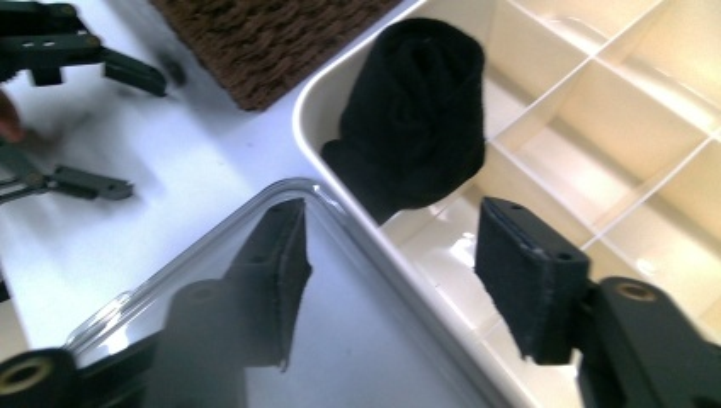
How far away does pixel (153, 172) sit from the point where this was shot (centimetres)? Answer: 24.4cm
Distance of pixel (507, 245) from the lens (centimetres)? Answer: 8.1cm
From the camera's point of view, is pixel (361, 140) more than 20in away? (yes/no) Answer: No
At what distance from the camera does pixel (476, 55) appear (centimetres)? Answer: 14.6cm
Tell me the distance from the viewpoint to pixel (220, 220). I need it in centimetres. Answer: 22.3cm
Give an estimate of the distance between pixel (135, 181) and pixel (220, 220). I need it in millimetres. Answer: 73mm
